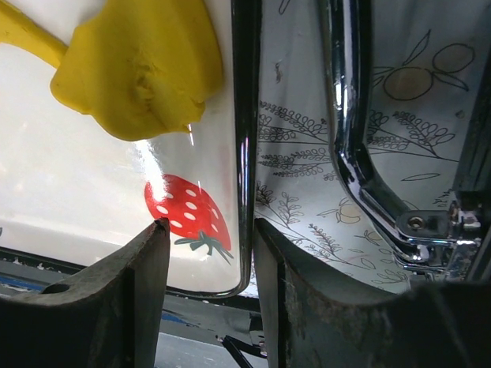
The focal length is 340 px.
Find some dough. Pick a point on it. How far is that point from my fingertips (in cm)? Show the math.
Where the fingertips would meet: at (210, 224), depth ≈ 14.9 cm
Dough: at (138, 76), depth ≈ 9.5 cm
Ahead = object depth − fingertip depth = 9.5 − 14.9 = -5.4 cm
Right of the fingertips ≈ -2.0 cm
Down from the fingertips ≈ -4.8 cm
Total distance = √(ahead² + right² + down²) = √((-5.4)² + (-2.0)² + (-4.8)²) = 7.5 cm
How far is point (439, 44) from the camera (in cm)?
8.0
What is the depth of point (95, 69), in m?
0.092
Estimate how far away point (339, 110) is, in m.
0.091
